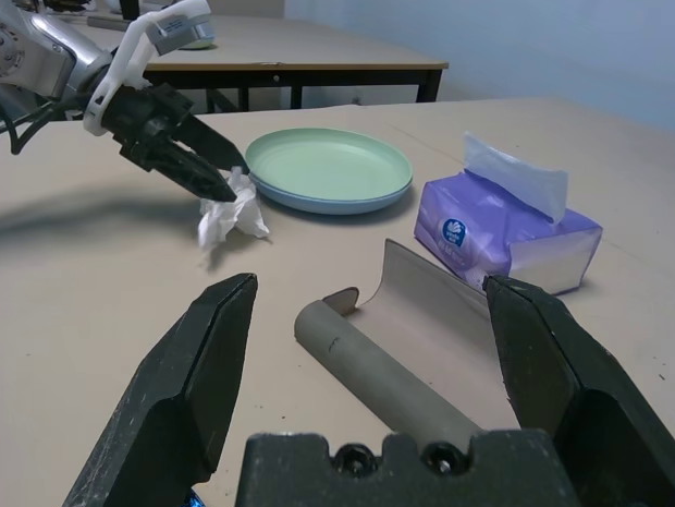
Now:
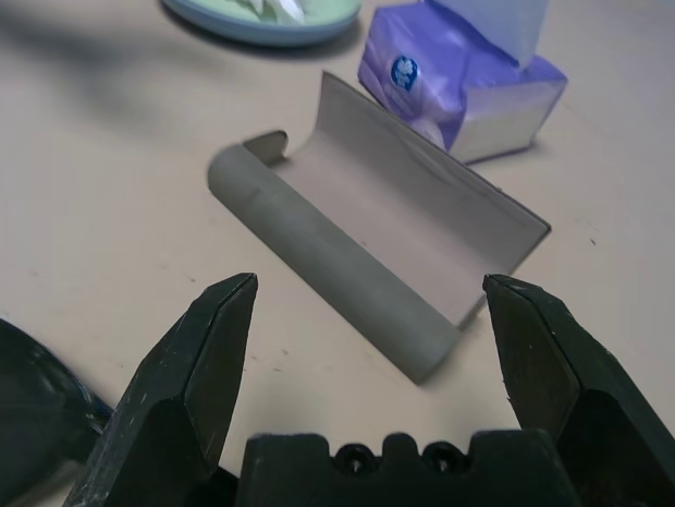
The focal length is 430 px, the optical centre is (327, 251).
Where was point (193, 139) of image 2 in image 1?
[280, 295]
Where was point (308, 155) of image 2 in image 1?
[377, 306]
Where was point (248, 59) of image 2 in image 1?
[322, 227]
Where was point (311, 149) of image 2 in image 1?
[379, 301]
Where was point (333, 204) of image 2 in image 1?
[400, 347]
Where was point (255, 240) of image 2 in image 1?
[334, 381]
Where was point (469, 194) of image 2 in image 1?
hidden
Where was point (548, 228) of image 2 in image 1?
hidden
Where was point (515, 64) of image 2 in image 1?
[550, 220]
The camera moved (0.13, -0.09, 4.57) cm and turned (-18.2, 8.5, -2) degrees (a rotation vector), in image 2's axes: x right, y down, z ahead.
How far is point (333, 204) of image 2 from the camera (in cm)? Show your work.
Same point in image 1: (400, 347)
Lens distortion: small
Corrected for the turn = (400, 347) rotated by (18.2, -8.5, 2) degrees = (333, 209)
Parallax in y = 209 - 204 = 5 px, too small to triangulate
Depth ≈ 25.3 cm
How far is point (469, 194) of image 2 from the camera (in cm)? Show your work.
Same point in image 1: hidden, so can't triangulate
Depth ≈ 22.1 cm
